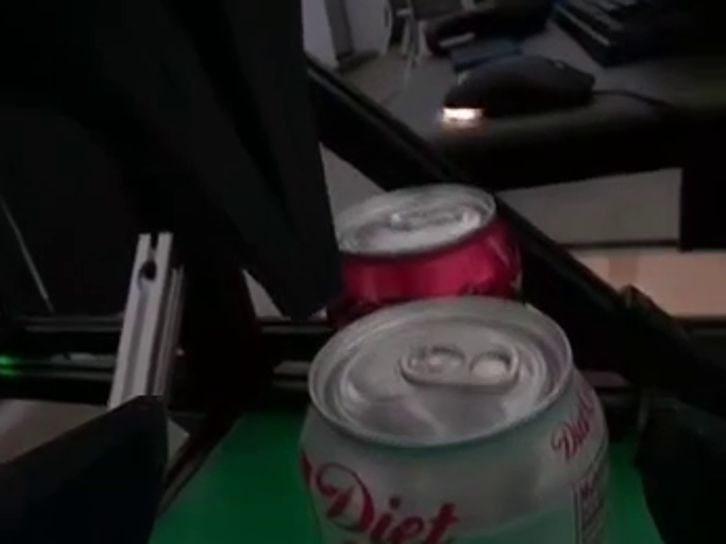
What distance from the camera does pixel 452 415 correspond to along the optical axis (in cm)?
12.6

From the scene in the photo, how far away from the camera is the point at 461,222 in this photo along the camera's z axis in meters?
0.21

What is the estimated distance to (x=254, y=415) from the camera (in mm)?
345

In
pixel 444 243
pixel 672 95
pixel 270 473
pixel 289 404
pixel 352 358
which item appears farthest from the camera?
pixel 672 95

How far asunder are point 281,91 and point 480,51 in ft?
2.77

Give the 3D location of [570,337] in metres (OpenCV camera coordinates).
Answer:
(0.083, 0.027, 0.274)

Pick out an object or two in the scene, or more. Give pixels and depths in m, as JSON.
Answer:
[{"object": "red soda can", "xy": [427, 252], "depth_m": 0.198}]

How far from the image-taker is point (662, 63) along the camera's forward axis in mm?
609

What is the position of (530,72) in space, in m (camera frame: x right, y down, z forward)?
(0.133, -0.159, 0.554)

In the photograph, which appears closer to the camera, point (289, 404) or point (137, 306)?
point (137, 306)

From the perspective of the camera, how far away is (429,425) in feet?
0.41

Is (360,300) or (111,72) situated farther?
(360,300)

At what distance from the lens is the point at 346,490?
0.12m

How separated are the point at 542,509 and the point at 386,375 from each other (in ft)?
0.13

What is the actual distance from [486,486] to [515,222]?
0.17 m

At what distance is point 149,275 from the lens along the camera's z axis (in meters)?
0.32

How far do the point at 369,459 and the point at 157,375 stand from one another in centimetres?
20.2

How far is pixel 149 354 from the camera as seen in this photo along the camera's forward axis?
299 millimetres
